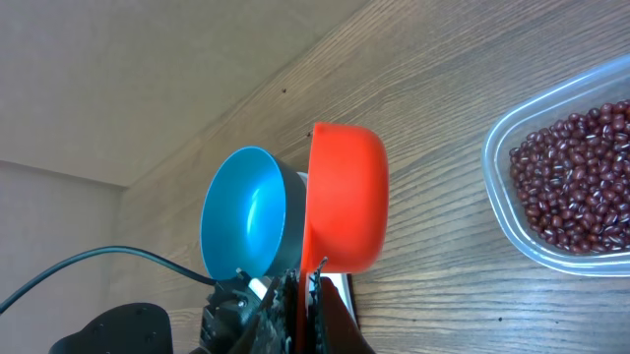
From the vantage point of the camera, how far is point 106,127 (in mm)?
662

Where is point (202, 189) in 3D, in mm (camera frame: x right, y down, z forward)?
(-225, 28, 652)

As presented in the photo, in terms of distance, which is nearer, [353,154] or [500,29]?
[353,154]

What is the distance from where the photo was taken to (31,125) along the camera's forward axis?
627 mm

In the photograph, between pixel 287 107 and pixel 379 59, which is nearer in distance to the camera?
pixel 379 59

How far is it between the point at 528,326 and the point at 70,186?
106.0 cm

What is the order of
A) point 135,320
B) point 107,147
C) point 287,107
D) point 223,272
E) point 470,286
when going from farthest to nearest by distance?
point 107,147
point 287,107
point 223,272
point 470,286
point 135,320

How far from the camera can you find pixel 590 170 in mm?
207

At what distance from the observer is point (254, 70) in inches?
21.85

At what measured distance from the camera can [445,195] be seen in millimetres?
315

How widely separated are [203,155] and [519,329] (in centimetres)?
61.0

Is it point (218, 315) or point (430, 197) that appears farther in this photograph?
point (430, 197)

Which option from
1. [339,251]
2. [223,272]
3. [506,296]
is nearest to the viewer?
[339,251]

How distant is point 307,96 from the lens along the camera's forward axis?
49.1 cm

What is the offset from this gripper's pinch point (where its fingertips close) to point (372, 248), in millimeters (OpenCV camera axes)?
(20, -11, 12)

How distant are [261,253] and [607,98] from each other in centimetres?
36.9

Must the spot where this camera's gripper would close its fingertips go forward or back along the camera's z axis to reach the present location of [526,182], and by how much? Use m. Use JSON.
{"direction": "forward", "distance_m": 0.138}

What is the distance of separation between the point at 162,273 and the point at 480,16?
723 mm

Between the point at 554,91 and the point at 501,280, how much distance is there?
0.508ft

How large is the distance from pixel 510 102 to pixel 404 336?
245 millimetres

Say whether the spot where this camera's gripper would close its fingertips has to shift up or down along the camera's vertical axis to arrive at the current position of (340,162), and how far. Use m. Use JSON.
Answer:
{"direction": "up", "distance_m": 0.039}

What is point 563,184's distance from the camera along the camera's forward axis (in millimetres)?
215

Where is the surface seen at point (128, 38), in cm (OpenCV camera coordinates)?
(-27.1, -20.1, 46.6)

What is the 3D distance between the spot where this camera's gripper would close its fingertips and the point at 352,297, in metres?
0.29

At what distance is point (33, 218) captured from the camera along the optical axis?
0.81 m

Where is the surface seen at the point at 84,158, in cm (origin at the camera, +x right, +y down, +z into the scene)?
(-55.6, -4.1, 77.1)

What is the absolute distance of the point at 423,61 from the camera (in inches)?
14.40
